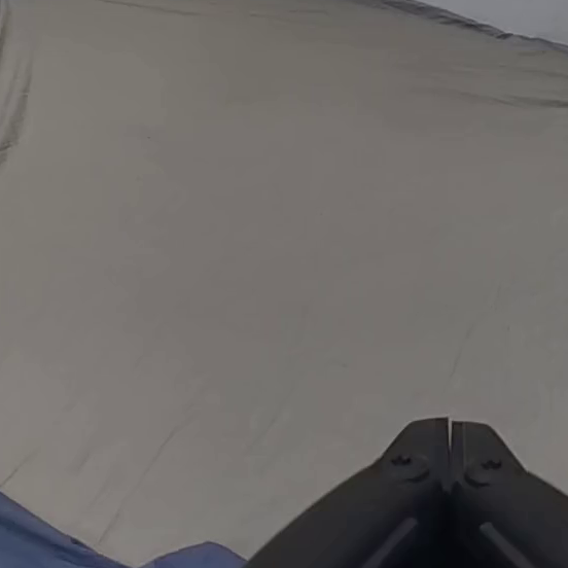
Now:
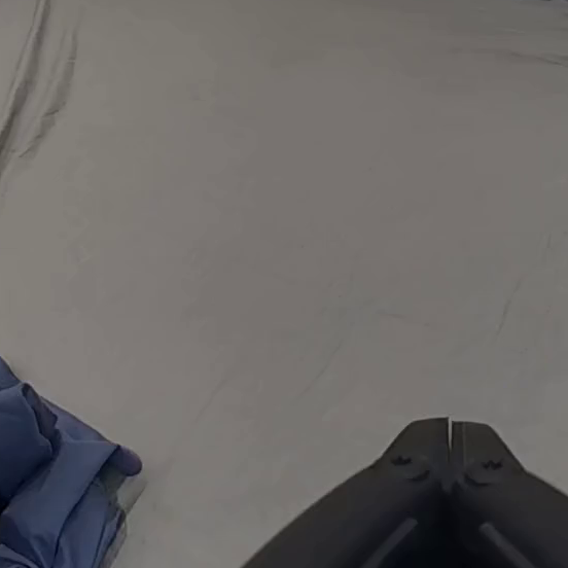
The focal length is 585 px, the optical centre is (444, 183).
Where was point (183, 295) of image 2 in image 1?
[133, 341]
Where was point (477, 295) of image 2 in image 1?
[429, 343]
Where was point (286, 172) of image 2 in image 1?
[238, 215]
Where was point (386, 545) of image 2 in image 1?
on the gripper
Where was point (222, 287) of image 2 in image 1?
[173, 333]
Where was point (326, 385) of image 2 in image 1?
[277, 435]
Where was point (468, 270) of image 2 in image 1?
[419, 316]
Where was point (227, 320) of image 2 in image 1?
[178, 367]
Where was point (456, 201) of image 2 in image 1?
[408, 246]
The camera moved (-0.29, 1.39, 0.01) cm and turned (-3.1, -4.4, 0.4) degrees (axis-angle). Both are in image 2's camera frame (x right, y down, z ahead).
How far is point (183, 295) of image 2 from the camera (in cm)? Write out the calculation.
Match in image 1: (133, 341)
Lens distortion: too large to triangulate
Estimated depth ≈ 44.0 cm
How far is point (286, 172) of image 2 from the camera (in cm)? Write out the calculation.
Match in image 1: (238, 215)
Lens distortion: too large to triangulate
Estimated depth ≈ 59.6 cm
